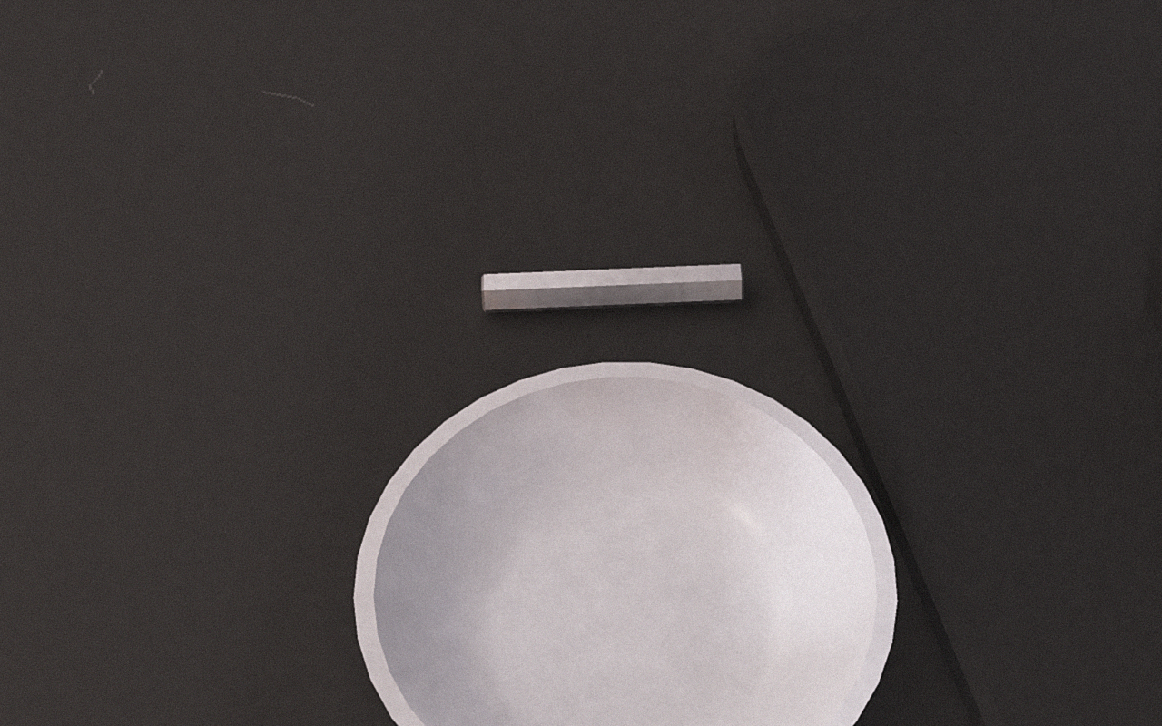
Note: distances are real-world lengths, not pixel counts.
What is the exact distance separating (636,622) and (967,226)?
0.097 metres

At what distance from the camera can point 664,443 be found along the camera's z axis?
33.7 centimetres

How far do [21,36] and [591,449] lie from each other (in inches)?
6.22

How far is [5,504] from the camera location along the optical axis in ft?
1.132

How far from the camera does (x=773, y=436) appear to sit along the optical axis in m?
0.330

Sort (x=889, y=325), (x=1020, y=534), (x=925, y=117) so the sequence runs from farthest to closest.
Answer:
(x=925, y=117), (x=889, y=325), (x=1020, y=534)

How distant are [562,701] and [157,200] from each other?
5.21 inches

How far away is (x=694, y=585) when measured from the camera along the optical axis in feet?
1.075

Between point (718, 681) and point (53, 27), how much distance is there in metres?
0.198

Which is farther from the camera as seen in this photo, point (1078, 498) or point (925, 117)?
point (925, 117)

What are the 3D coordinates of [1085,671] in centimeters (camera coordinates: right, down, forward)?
(7.6, 4.7, 31.0)

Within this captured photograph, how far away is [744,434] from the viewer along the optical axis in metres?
0.332

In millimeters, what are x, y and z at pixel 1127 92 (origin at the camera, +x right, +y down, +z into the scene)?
(102, -50, 382)

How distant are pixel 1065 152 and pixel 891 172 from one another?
0.032m

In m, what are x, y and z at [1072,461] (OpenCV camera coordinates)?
(0.080, 0.016, 0.333)

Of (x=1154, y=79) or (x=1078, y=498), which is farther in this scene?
(x=1154, y=79)

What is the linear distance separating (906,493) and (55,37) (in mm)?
198

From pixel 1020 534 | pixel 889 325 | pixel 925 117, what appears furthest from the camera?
pixel 925 117

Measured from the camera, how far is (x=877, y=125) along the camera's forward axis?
378 millimetres

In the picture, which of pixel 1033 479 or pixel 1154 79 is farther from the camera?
pixel 1154 79

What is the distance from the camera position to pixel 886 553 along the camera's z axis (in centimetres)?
31.3

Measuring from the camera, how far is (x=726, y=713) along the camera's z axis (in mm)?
314

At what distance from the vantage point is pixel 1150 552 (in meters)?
0.322
